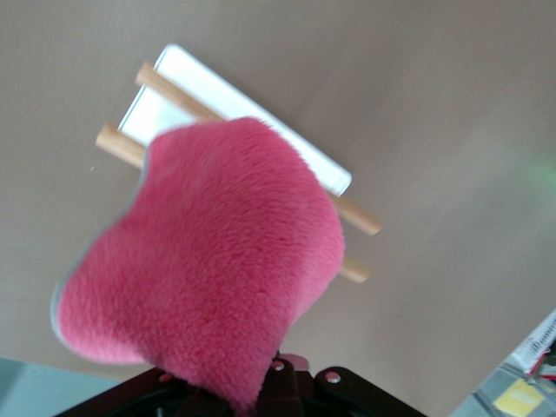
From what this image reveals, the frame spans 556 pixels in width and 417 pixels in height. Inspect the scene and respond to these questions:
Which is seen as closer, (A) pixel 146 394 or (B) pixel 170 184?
(A) pixel 146 394

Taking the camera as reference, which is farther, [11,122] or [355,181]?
[355,181]

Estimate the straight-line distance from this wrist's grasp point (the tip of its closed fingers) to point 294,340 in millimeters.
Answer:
347

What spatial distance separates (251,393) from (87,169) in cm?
30.9

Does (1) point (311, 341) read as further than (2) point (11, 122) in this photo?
Yes

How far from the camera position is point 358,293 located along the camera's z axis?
19.05 inches

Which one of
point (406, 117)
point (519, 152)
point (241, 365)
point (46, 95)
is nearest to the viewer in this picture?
point (241, 365)

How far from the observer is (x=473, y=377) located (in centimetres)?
65.5

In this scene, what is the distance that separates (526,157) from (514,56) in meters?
0.142

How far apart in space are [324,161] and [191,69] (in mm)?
167

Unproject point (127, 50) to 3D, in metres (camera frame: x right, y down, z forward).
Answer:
(-0.136, -0.144, 0.297)

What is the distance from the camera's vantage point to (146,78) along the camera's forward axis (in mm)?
215

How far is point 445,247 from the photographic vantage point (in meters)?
0.491

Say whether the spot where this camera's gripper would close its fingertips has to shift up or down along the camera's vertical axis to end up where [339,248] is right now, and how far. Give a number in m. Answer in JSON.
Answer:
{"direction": "up", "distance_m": 0.049}

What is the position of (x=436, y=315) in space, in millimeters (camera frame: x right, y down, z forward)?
(256, 170, 550)

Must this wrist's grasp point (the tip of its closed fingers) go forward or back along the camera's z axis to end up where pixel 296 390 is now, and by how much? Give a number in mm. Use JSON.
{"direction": "back", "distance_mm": 64}

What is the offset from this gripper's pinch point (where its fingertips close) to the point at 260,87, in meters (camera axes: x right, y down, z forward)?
(-0.010, -0.188, 0.173)

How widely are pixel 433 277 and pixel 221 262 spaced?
482 mm

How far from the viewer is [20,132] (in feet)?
0.988

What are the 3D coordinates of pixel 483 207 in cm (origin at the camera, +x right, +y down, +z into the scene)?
(29.1, -0.7, 47.9)

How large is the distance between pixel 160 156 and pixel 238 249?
0.186 feet

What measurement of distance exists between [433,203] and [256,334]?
1.363 feet

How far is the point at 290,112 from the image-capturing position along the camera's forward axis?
355 millimetres

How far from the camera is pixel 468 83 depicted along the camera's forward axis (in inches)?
15.53

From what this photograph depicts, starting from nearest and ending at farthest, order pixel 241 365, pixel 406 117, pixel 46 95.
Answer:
pixel 241 365 < pixel 46 95 < pixel 406 117

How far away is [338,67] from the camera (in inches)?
13.74

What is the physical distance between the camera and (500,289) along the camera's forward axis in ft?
1.856
